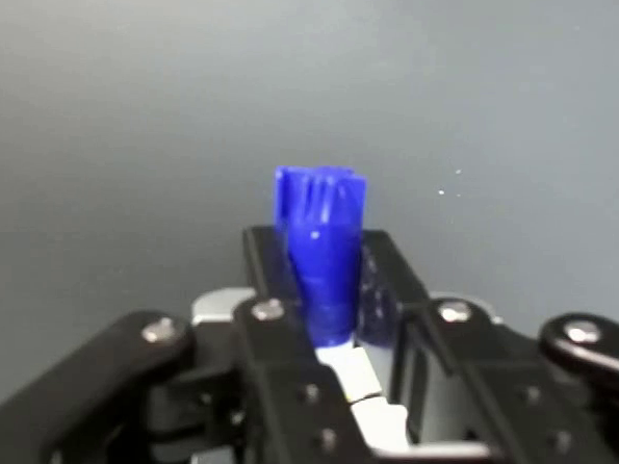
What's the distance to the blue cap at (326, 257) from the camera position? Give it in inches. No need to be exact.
about 7 in
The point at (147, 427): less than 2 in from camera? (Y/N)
N
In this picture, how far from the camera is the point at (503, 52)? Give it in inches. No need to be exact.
about 15 in
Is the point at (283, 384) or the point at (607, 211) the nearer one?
the point at (283, 384)
